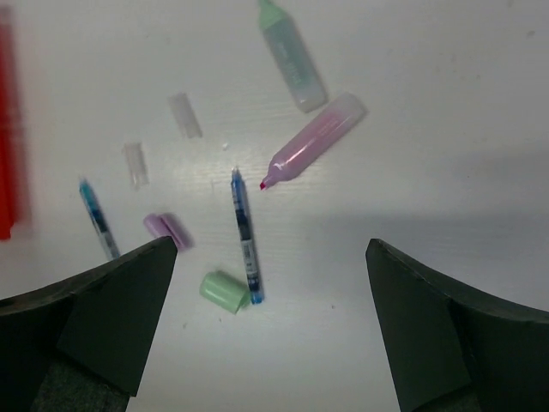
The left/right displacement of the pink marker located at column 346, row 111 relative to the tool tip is 6 cm to the right.
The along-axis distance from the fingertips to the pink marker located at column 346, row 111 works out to 15 cm.
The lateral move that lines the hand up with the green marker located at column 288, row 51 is 1 cm to the right.
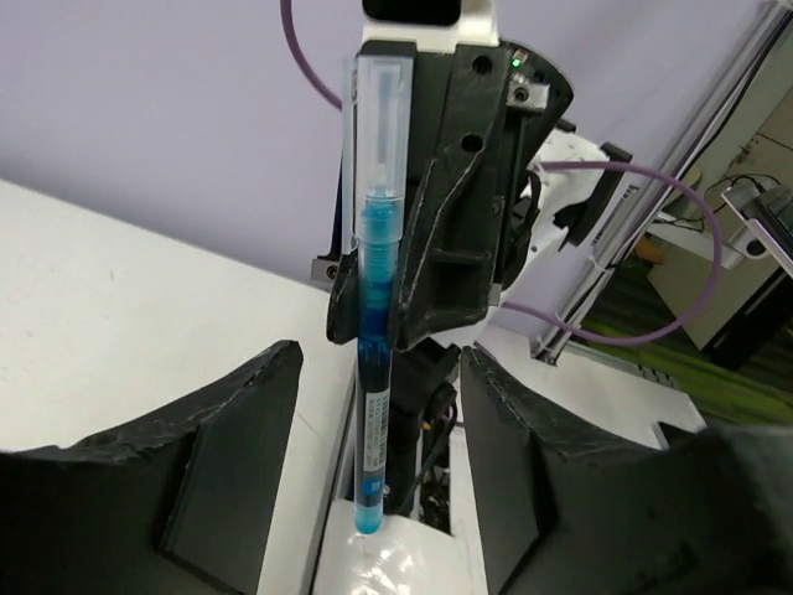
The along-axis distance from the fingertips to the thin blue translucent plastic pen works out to 3 cm.
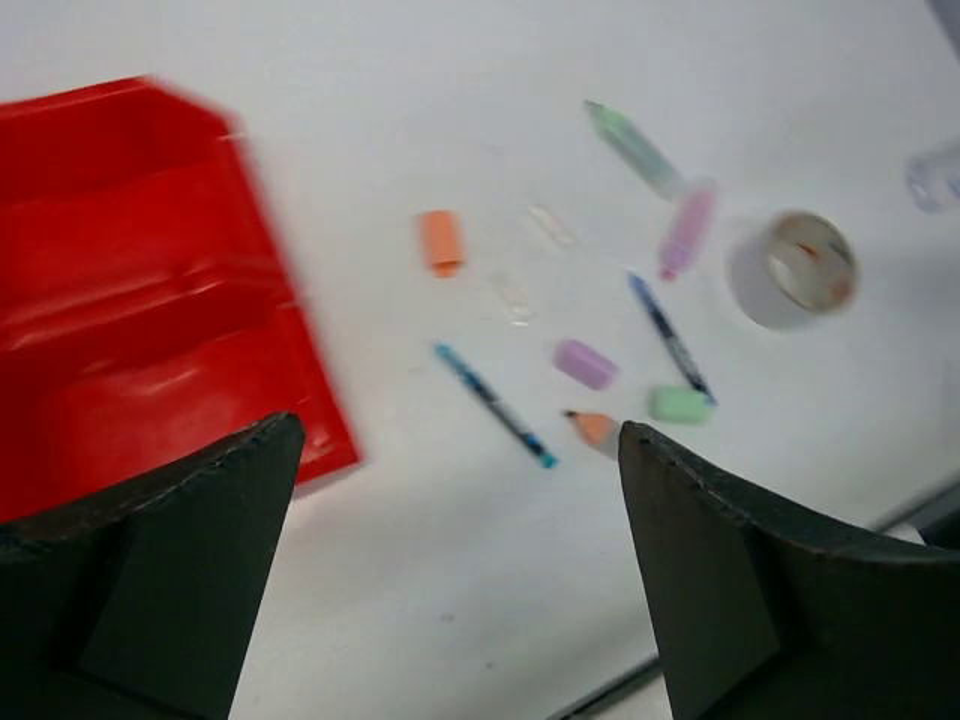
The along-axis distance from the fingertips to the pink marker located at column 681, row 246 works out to 29 cm.
